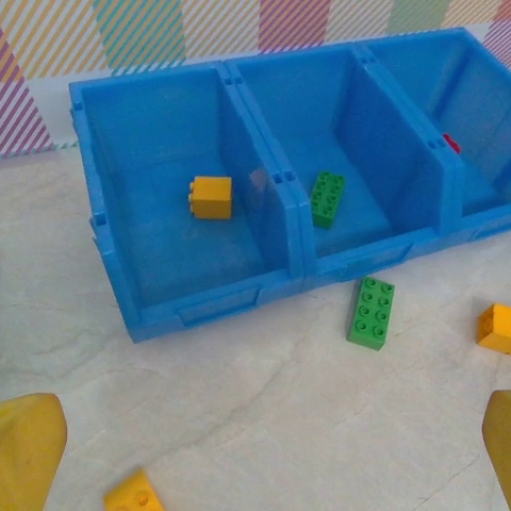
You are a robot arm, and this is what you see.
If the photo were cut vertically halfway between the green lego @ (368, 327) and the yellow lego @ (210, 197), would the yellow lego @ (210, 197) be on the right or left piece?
left
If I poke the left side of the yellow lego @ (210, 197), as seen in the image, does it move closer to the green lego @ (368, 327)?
yes
